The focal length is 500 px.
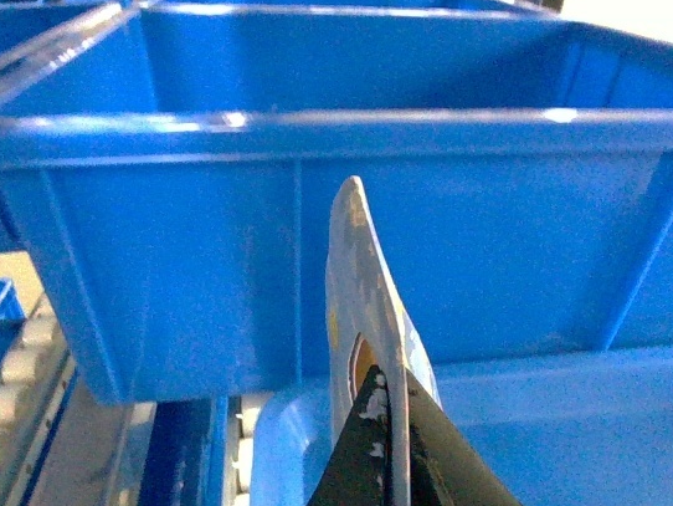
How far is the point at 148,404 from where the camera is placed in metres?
0.295

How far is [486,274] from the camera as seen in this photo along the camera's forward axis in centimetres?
26.5

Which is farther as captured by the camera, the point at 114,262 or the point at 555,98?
the point at 555,98

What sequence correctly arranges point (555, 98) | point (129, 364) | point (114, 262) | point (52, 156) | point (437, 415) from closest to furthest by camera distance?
point (437, 415), point (52, 156), point (114, 262), point (129, 364), point (555, 98)

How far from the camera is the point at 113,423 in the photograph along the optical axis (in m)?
0.279

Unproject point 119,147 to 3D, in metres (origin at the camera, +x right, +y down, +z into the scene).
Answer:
(-0.084, -0.041, 0.196)

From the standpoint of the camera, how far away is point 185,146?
199 millimetres

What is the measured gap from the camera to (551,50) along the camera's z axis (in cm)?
55.2

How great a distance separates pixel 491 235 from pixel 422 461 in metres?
0.194

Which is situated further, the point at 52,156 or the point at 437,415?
the point at 52,156

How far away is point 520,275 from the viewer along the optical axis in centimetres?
26.9

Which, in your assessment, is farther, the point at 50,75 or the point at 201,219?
the point at 50,75

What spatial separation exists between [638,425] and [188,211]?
0.930ft

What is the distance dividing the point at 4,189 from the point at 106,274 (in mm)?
53

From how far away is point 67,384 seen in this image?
388 mm

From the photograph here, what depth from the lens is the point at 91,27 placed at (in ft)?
1.288

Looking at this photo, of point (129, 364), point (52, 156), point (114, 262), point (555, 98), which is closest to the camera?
point (52, 156)

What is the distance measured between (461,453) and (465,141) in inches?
6.52

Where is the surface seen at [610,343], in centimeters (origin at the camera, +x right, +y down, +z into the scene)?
(16.8, 5.6, 30.2)

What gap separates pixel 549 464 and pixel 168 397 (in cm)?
22.0

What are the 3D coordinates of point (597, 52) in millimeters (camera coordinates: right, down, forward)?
(263, -202, 504)

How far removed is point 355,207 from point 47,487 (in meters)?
0.238

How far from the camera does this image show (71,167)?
0.657 feet
